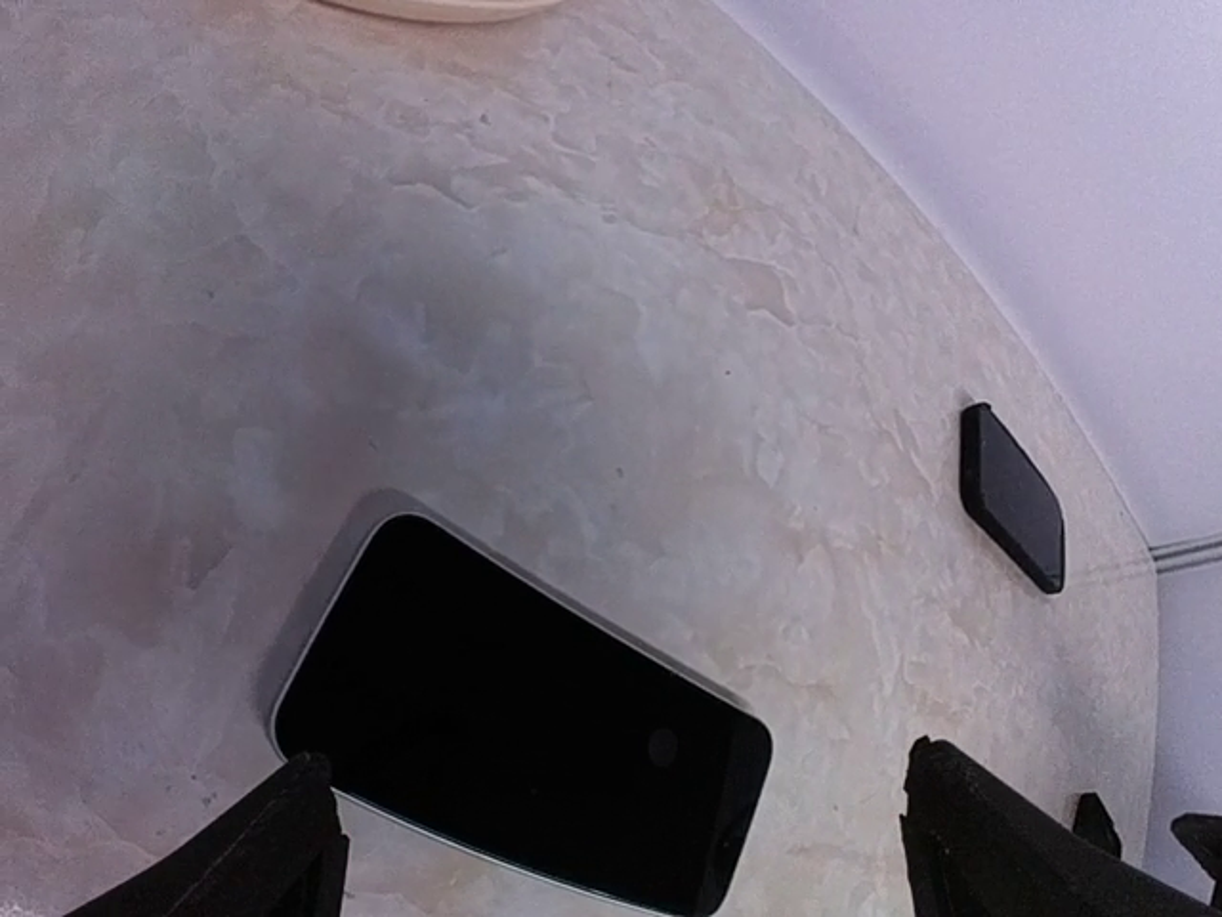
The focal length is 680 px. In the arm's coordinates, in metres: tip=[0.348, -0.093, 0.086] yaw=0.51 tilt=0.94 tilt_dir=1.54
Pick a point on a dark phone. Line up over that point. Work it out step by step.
Dark phone: at (468, 705)
Where the gripper would land: (444, 746)
Error right in the picture ≈ 0.006 m
Error up in the picture ≈ 0.010 m
Picture right, in the arm's axes = (cos(yaw), sin(yaw)) = (cos(0.51), sin(0.51)) = (0.873, 0.488)
Picture up, in the arm's axes = (-sin(yaw), cos(yaw)) = (-0.488, 0.873)
Move = error right × picture right + error up × picture up = 0.006 × (0.873, 0.488) + 0.010 × (-0.488, 0.873) = (0.000, 0.012) m
Target = tip + move = (0.348, -0.093) + (0.000, 0.012) = (0.348, -0.081) m
Length of the move = √(0.000² + 0.012²) = 0.012 m
Lined up before moving (within 0.02 m)? 0.012 < 0.02, so yes
